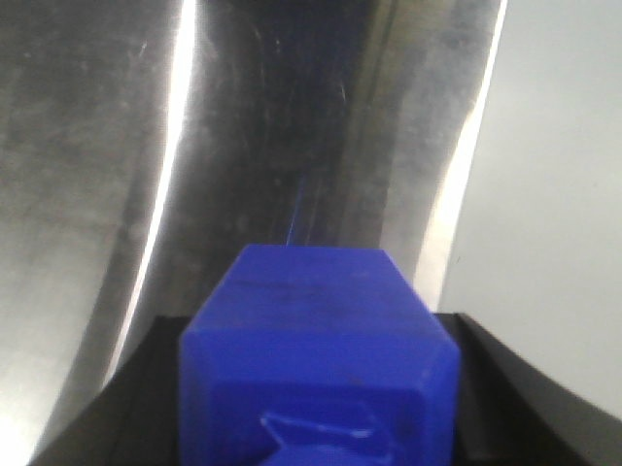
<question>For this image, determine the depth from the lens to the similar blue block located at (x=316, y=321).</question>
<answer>7.8 cm</answer>
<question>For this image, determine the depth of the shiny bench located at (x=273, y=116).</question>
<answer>21.7 cm</answer>
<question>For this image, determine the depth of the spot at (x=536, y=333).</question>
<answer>90.8 cm</answer>
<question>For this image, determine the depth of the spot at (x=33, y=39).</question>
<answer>21.6 cm</answer>
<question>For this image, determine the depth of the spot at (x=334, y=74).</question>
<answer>21.9 cm</answer>
